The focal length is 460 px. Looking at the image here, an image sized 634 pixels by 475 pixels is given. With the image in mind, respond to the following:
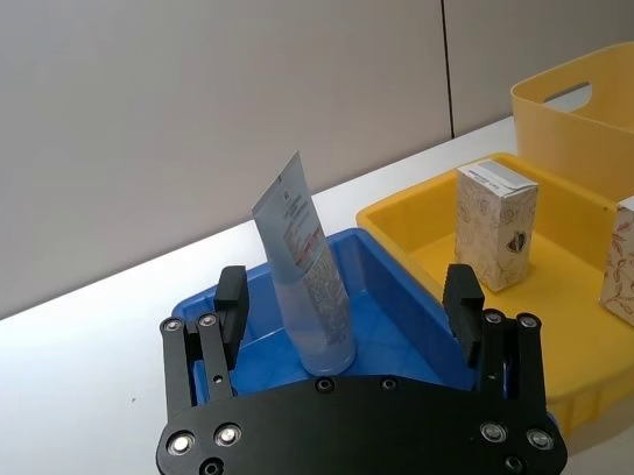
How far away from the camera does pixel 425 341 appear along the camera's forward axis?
0.324 metres

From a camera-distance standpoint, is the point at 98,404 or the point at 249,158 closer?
the point at 98,404

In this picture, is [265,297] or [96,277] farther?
[96,277]

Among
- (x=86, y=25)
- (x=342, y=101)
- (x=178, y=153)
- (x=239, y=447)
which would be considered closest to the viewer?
(x=239, y=447)

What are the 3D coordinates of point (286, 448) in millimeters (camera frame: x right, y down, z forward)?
(-7, 48, 106)

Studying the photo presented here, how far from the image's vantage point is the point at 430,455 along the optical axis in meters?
0.103

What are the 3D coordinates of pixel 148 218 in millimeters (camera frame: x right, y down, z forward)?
(-188, -22, 518)

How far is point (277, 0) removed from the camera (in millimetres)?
460

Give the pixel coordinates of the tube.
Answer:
(307, 274)

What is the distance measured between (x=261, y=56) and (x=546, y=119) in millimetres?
290

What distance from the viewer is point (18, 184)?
44.7 cm

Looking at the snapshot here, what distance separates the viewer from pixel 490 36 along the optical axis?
0.579 m

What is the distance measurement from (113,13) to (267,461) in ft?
1.421

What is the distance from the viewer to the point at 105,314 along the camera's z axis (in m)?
0.471

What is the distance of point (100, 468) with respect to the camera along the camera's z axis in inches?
13.20

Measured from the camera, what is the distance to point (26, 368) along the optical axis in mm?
429

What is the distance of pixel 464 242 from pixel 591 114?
25.5 centimetres

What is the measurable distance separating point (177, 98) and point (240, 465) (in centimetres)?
43.1
